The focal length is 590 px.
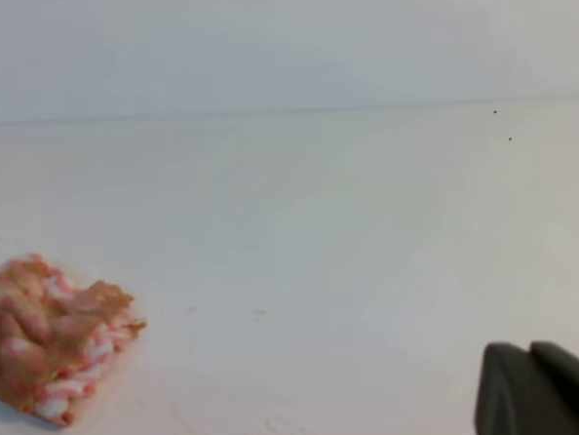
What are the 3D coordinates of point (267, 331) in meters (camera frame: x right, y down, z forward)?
(-0.013, 0.067, 0.350)

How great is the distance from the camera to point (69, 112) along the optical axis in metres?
0.587

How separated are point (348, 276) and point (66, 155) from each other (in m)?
0.286

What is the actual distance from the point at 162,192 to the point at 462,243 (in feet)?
0.767

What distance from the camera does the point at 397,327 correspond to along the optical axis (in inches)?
14.01

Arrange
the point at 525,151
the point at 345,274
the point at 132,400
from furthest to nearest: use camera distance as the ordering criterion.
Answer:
the point at 525,151, the point at 345,274, the point at 132,400

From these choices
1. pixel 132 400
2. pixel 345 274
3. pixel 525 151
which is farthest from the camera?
pixel 525 151

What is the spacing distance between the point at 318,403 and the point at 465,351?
0.094 meters

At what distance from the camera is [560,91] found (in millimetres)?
613

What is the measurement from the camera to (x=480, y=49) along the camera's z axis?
58.4 cm

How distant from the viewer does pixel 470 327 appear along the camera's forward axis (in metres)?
0.357

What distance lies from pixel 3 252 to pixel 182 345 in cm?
16.0

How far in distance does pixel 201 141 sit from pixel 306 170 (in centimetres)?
10.9

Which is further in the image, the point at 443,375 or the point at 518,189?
the point at 518,189

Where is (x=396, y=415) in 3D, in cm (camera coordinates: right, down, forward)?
(5.5, 10.1, 30.5)

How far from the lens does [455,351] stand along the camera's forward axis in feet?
1.120

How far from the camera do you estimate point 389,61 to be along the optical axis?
0.584 metres

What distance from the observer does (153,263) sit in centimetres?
40.0

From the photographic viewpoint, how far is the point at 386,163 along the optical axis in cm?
51.9

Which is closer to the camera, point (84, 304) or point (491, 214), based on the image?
point (84, 304)

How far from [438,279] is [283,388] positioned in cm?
13.7

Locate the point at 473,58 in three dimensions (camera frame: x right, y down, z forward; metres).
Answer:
(0.178, -0.155, 0.588)
